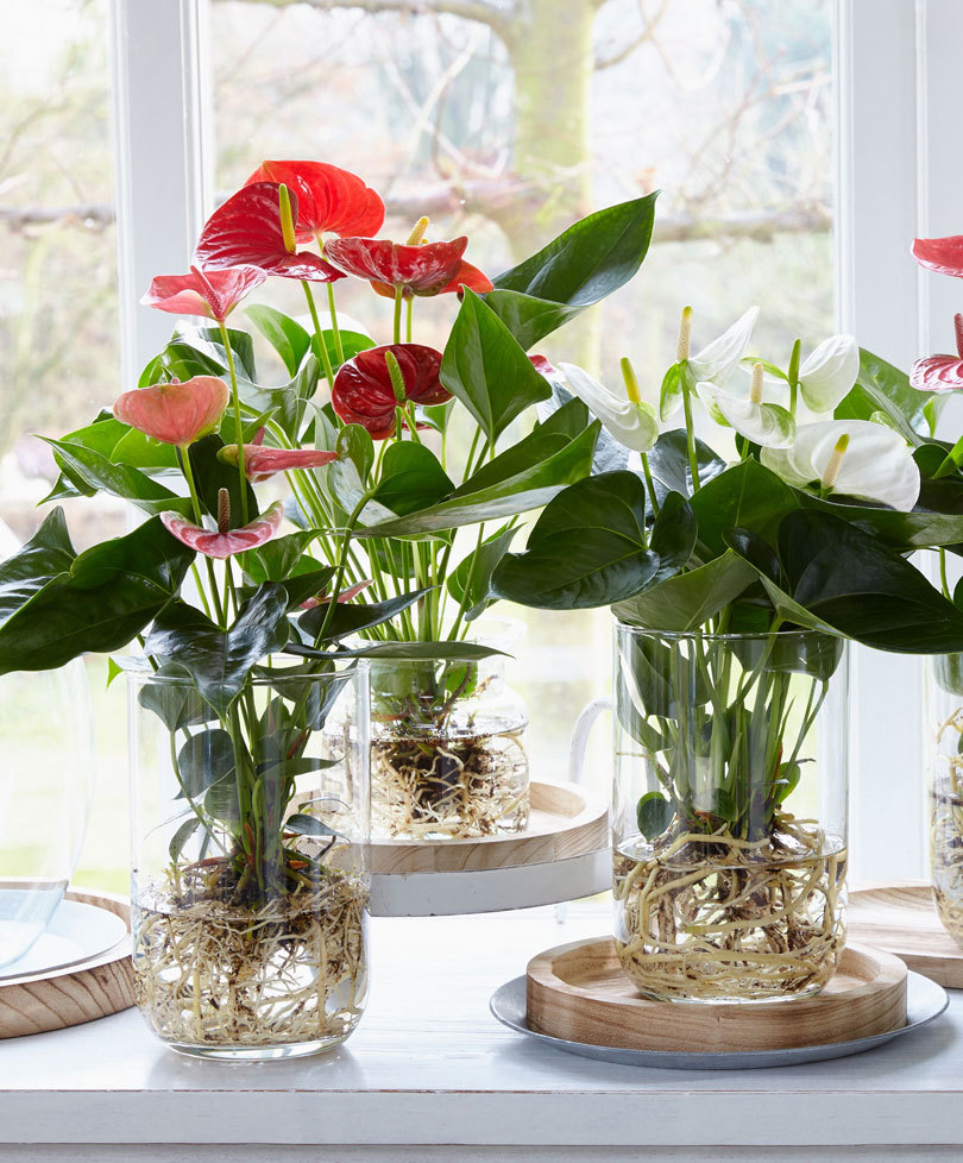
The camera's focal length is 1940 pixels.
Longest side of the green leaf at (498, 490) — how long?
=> 0.14 meters, roughly.
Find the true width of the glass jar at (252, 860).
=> Maybe 0.14 meters.
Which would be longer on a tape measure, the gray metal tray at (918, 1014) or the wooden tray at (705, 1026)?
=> bigger is the gray metal tray
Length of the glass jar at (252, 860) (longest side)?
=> Roughly 0.24 meters.
